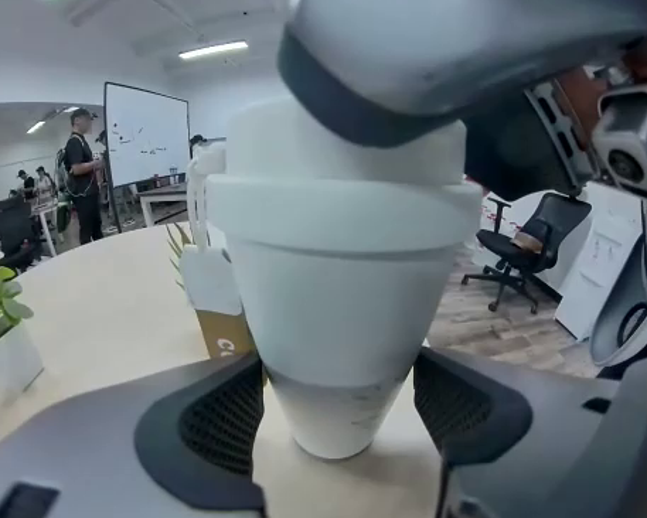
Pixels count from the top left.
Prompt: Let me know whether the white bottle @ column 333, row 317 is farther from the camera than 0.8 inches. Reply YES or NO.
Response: YES

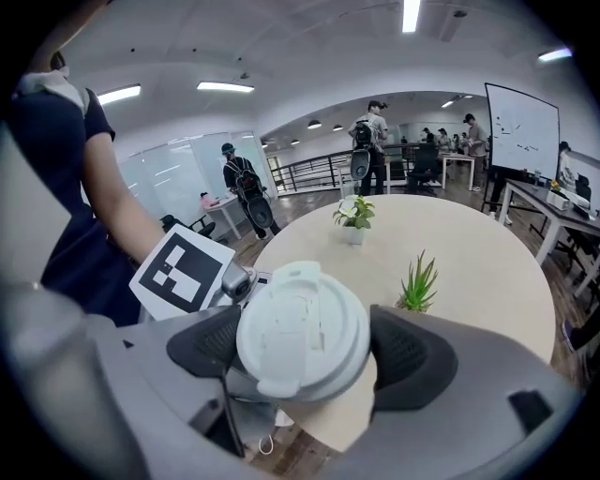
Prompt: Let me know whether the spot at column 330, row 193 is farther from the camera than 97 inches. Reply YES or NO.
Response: YES

